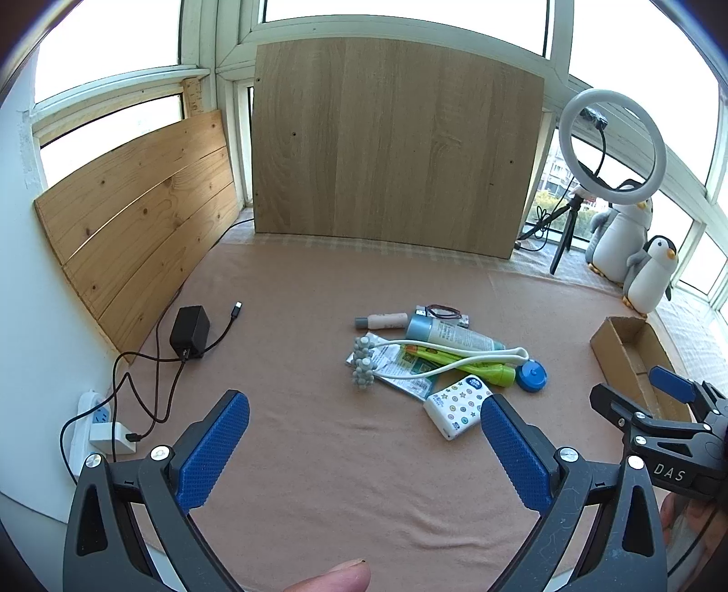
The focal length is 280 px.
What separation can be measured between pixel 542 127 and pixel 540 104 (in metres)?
0.085

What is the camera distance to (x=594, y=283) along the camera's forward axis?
1.727 ft

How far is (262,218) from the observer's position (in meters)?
0.539

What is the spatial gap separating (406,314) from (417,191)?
0.831ft

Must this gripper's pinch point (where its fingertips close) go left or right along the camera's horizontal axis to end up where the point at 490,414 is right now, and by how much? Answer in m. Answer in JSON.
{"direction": "right", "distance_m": 0.050}

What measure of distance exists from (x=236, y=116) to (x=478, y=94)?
50.6cm

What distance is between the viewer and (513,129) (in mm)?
392

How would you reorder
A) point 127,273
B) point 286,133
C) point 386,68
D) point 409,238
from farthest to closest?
1. point 409,238
2. point 286,133
3. point 386,68
4. point 127,273

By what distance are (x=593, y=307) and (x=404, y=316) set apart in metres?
0.447

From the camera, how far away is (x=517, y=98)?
1.160ft

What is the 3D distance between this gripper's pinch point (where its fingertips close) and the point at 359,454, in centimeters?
18.0

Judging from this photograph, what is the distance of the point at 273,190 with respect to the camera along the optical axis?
1.658 ft

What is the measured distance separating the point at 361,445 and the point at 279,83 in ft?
1.950

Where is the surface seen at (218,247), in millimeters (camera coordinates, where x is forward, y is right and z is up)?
(515, -303, 128)

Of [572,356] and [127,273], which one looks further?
[572,356]

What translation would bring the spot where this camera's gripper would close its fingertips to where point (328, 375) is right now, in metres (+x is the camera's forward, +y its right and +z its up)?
(0.203, -0.044, -0.045)

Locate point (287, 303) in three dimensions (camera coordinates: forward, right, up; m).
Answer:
(0.415, -0.117, 0.009)

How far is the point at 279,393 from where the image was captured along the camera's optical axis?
31.0 cm

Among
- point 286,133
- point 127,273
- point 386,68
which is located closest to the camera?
point 127,273

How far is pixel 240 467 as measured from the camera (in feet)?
0.793

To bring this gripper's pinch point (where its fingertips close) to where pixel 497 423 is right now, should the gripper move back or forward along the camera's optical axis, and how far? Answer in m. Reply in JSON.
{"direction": "back", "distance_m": 0.041}

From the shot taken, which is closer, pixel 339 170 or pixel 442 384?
pixel 442 384

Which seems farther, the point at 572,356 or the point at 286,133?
the point at 286,133

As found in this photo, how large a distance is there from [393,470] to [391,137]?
1.668 ft

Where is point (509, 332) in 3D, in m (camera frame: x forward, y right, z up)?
(0.398, 0.227, -0.036)

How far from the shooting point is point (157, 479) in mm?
49

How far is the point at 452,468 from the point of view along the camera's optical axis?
0.256 meters
